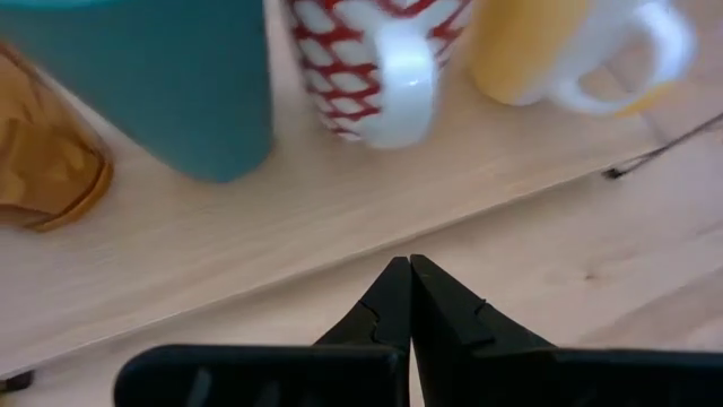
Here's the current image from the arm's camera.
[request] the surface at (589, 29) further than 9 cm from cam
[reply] yes
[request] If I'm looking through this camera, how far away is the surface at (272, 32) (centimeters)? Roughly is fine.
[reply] about 25 cm
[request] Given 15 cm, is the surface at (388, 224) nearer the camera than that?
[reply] no
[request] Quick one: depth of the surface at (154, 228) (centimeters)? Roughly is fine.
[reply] about 19 cm
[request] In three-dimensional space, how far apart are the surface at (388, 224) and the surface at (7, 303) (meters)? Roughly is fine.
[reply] about 0.18 m
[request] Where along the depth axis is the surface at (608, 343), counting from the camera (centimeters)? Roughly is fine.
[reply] about 23 cm
